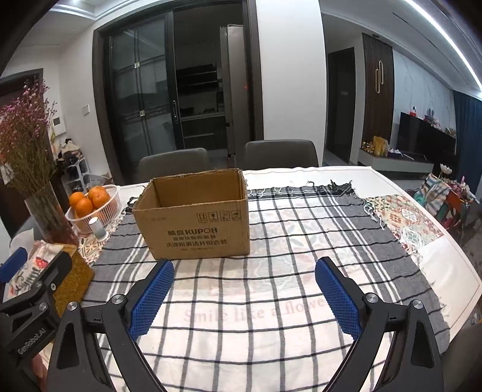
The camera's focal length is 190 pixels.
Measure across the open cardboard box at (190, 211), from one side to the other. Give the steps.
Physical size ≈ 21.0 cm
Edge pixels: (188, 172), (194, 259)
Apparent size = √((194 − 188)² + (259 − 172)²) = 87 px
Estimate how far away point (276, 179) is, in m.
0.74
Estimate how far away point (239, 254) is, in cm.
41.0
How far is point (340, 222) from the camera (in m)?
0.49
